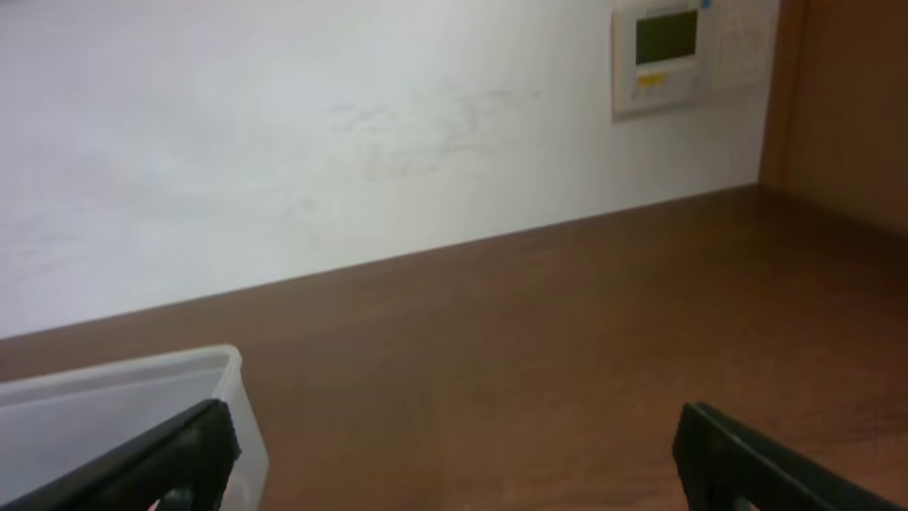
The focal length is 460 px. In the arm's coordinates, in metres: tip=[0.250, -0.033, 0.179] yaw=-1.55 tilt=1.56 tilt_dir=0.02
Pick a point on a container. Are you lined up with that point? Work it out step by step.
Container: pixel (77, 412)
Where the gripper would land if lowered vertically: below the picture
Offset right in the picture ≈ -0.275 m
Offset up in the picture ≈ 0.161 m
Picture right, in the arm's axes = (cos(yaw), sin(yaw)) = (cos(-1.55), sin(-1.55)) = (0.021, -1.000)
Picture up, in the arm's axes = (-sin(yaw), cos(yaw)) = (1.000, 0.021)
Move = offset right × picture right + offset up × picture up = -0.275 × (0.021, -1.000) + 0.161 × (1.000, 0.021) = (0.155, 0.278) m
New position = tip + move = (0.250, -0.033) + (0.155, 0.278) = (0.405, 0.245) m
Distance to move = √(0.155² + 0.278²) = 0.318 m
Lined up (within 0.02 m)? 0.318 ≥ 0.02, so no
